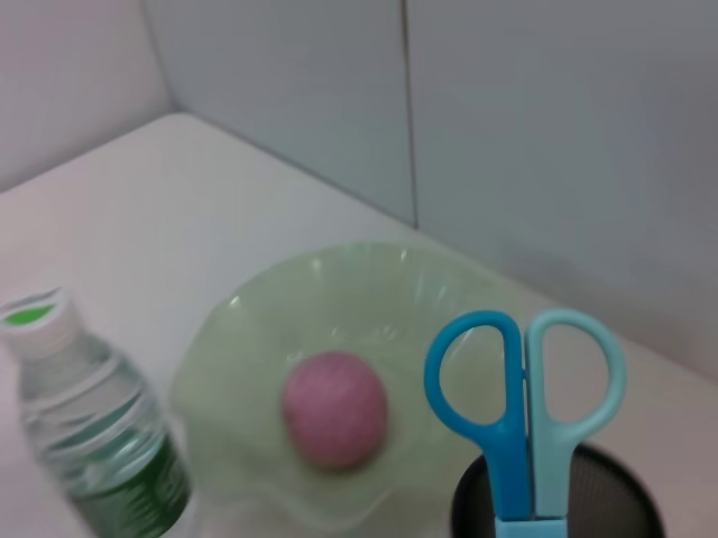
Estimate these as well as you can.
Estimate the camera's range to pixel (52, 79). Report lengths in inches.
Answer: 28.4 in from the camera.
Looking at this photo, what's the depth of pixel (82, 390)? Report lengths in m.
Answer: It's about 0.314 m away.
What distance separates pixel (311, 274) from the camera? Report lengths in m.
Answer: Its depth is about 0.486 m.
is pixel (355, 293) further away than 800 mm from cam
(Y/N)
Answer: N
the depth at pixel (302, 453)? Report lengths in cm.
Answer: Roughly 41.1 cm from the viewpoint.
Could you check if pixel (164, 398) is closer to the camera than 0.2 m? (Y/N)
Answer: N
